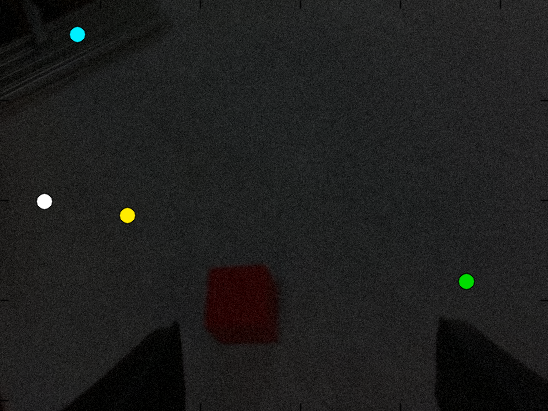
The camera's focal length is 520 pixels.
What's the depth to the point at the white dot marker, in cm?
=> 44.0 cm
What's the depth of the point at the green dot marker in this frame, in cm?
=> 34.6 cm
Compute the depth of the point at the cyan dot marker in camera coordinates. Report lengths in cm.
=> 52.3 cm
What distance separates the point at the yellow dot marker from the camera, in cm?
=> 41.9 cm
